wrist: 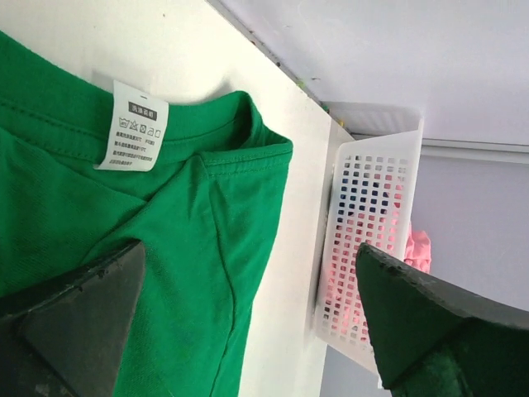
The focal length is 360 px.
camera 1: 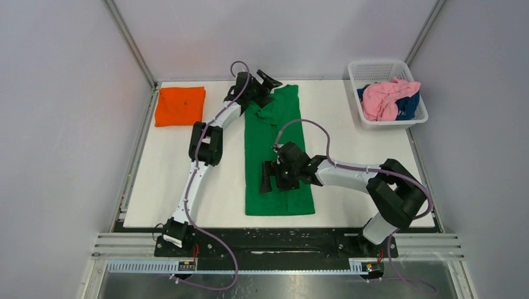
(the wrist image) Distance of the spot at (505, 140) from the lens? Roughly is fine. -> 561 millimetres.
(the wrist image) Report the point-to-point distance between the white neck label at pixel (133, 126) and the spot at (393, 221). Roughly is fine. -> 371 millimetres.
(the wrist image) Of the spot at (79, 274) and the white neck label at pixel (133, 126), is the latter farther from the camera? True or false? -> True.
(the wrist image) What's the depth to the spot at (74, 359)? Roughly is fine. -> 89 millimetres.
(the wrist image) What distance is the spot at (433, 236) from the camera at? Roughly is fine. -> 656 millimetres.
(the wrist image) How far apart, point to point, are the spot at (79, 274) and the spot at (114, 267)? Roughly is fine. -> 16 millimetres.
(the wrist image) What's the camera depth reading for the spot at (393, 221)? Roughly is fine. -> 431 millimetres.
